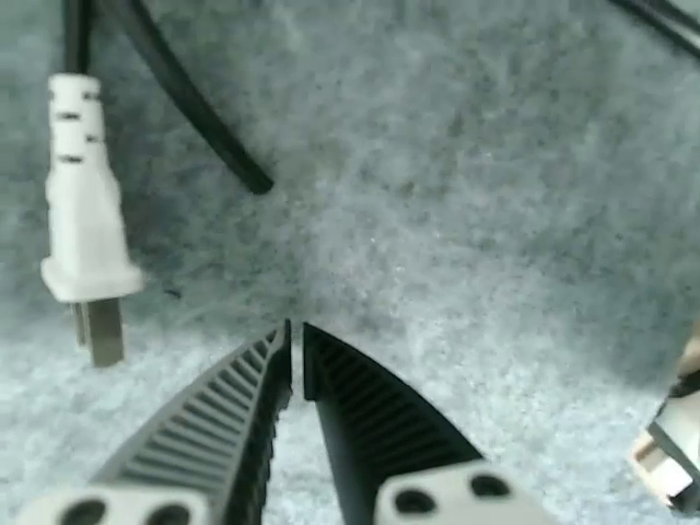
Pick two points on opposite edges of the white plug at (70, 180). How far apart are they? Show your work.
True size ≈ 4.6 cm
Endpoints: (49, 85), (103, 326)
Size in pixels = sqrt((103 - 49)^2 + (326 - 85)^2) = 247 px
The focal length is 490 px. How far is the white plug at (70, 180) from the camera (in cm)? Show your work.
Depth = focal length * true size / size in pixels = 490 * 4.6 / 247 = 9.1 cm
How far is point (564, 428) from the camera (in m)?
0.161
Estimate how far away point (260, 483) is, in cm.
8.9
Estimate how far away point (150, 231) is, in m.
0.106
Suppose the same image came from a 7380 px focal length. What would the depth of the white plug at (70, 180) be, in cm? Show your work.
Depth = focal length * true size / size in pixels = 7380 * 4.6 / 247 = 137.4 cm
